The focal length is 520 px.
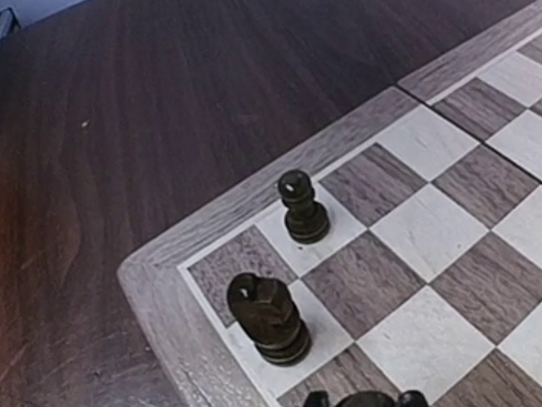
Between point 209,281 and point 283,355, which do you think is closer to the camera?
point 283,355

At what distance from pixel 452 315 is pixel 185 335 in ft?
0.286

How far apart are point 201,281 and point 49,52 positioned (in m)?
0.300

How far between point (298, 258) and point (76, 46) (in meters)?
0.299

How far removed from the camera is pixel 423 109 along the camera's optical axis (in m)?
0.210

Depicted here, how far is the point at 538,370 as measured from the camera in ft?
0.432

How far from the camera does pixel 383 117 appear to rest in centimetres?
21.3

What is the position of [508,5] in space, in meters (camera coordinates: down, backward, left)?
(-0.124, -0.288, -0.149)

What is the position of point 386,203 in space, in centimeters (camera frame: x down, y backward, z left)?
(0.0, -18.4, -4.1)

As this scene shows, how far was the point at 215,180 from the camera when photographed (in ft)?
0.819

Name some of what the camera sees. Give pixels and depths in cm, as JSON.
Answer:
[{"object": "knight", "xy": [267, 318], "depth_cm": 13.7}, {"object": "pawn", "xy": [306, 208], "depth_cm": 17.4}]

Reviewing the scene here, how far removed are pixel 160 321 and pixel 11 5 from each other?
461mm

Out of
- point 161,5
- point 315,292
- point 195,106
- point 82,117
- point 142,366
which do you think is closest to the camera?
point 315,292

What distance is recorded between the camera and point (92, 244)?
0.799ft

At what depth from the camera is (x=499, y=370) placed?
5.34 inches

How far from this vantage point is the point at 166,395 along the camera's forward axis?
18.5cm

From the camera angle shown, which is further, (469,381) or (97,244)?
(97,244)

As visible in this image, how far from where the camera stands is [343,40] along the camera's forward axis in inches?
11.81
